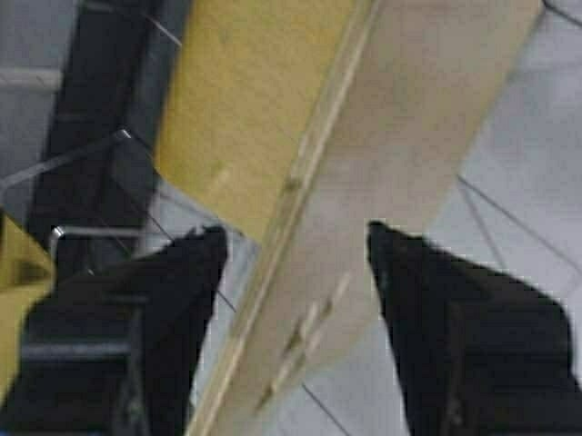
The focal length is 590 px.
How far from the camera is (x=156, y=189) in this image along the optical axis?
1.32m

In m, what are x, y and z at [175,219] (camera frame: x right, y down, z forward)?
(-0.308, 0.037, 1.298)

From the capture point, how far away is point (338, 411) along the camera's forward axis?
1.11m

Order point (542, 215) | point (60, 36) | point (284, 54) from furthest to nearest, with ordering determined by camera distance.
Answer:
point (60, 36), point (542, 215), point (284, 54)

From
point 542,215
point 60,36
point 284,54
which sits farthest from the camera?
point 60,36

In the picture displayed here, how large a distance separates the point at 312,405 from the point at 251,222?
1.998 ft

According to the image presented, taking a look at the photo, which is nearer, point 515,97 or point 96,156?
point 515,97

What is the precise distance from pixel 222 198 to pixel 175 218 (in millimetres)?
645

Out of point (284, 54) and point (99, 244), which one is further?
point (99, 244)

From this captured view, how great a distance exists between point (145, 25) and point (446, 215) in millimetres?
767

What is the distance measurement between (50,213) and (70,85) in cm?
36.7

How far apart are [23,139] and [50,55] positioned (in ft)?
0.65

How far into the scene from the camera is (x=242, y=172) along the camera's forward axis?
669 millimetres

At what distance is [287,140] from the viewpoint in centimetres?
63.7

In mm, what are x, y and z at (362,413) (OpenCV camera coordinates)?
(88, 391, 1076)

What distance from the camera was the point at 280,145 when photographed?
0.64 metres

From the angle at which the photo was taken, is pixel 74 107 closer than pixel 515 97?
No

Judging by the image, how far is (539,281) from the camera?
849mm

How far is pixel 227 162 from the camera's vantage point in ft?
2.22

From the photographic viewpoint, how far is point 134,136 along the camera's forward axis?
4.377ft

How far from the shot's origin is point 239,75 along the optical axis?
646 millimetres

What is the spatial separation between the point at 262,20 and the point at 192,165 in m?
0.19

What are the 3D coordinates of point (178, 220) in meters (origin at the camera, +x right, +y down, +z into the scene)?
(-0.300, 0.039, 1.291)
